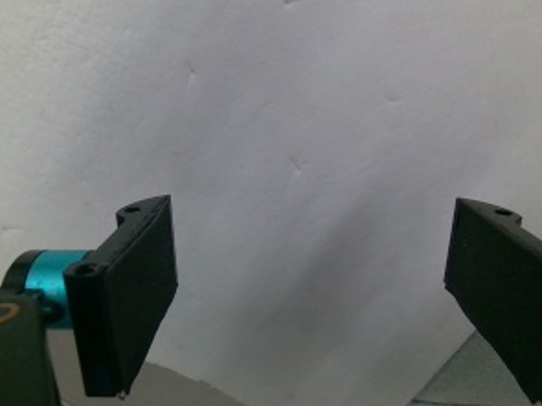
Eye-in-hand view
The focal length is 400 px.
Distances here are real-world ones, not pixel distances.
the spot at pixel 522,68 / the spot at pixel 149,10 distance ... 11 centimetres
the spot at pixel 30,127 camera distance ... 13 centimetres
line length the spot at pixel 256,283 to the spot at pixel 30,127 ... 9 centimetres
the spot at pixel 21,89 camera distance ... 13 centimetres
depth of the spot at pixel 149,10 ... 12 centimetres
